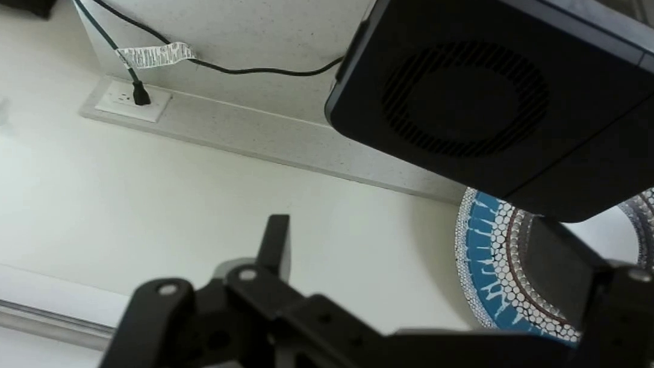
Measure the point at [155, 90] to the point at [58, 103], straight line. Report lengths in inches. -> roughly 7.8 inches
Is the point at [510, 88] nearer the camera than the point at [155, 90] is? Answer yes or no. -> yes
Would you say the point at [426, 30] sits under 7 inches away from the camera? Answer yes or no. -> no
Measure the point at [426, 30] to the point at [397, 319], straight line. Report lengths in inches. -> roughly 22.5 inches
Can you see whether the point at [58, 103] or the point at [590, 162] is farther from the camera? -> the point at [58, 103]
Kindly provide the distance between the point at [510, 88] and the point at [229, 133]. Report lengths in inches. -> roughly 26.1 inches
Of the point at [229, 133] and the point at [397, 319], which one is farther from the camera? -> the point at [229, 133]
